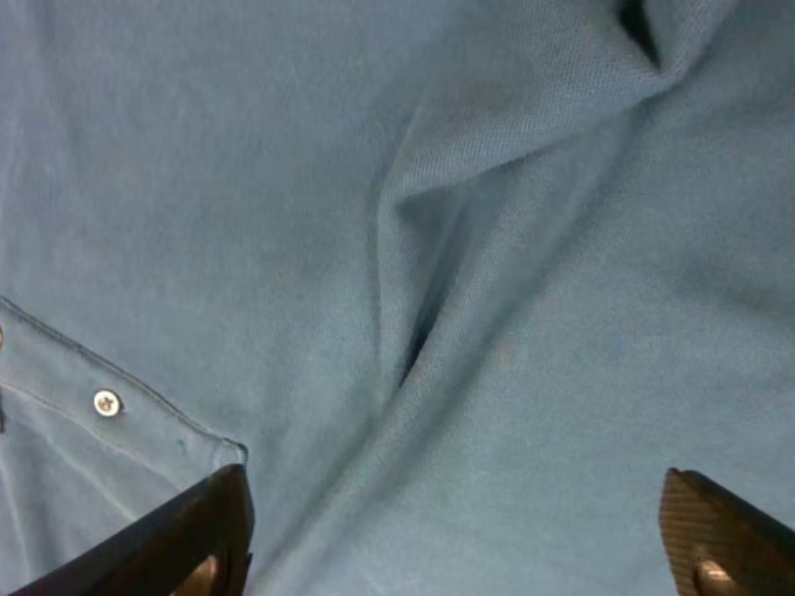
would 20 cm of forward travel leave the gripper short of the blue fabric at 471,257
no
